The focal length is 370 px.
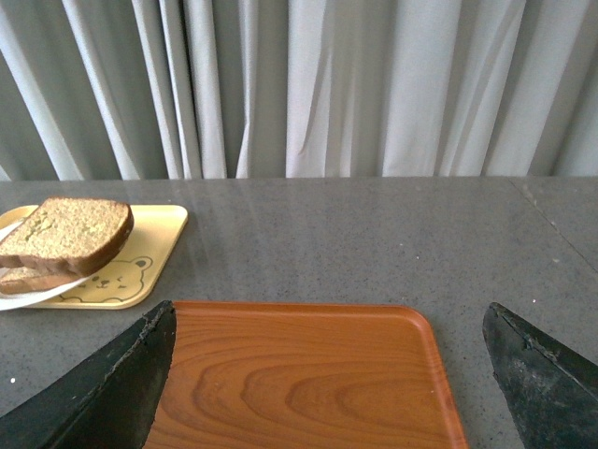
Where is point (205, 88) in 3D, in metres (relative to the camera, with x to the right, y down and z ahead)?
(-0.156, -0.233, 0.614)

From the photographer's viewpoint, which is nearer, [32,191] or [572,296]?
[572,296]

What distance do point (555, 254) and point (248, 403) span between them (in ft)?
1.464

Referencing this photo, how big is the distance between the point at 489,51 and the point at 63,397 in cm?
66.2

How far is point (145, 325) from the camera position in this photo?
0.085m

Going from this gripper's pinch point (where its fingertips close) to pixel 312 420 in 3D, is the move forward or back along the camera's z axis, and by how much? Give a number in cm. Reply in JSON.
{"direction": "forward", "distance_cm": 21.6}

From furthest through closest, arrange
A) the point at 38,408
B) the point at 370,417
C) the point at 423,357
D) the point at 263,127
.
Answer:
the point at 263,127 > the point at 423,357 > the point at 370,417 > the point at 38,408

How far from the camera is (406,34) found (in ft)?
1.843

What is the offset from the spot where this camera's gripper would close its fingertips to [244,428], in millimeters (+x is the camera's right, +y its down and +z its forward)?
(-54, 146, 211)

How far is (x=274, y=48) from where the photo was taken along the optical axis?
1.961 ft

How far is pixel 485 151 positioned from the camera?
661mm

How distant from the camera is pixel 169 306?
9.6 cm

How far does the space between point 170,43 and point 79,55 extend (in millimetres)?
177

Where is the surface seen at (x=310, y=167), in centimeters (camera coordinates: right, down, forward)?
(2.1, -11.4, 69.9)

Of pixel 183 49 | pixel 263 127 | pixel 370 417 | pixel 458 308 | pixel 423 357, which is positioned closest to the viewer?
pixel 370 417

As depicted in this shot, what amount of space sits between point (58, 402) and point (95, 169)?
0.795 m

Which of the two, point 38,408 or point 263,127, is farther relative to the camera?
point 263,127

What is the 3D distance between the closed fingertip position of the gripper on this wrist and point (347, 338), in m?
0.305

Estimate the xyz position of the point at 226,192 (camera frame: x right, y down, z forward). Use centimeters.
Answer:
(-13.1, -6.7, 67.3)

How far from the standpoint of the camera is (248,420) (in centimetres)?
31.8

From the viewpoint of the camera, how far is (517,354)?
85mm

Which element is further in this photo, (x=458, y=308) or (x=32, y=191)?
(x=32, y=191)

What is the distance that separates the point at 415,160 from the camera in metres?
0.678

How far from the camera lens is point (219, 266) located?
496 mm

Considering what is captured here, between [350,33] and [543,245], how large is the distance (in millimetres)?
421

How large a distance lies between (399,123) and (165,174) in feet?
1.500

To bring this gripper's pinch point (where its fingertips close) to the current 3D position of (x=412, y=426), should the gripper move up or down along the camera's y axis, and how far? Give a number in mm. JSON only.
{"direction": "down", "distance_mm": 143}
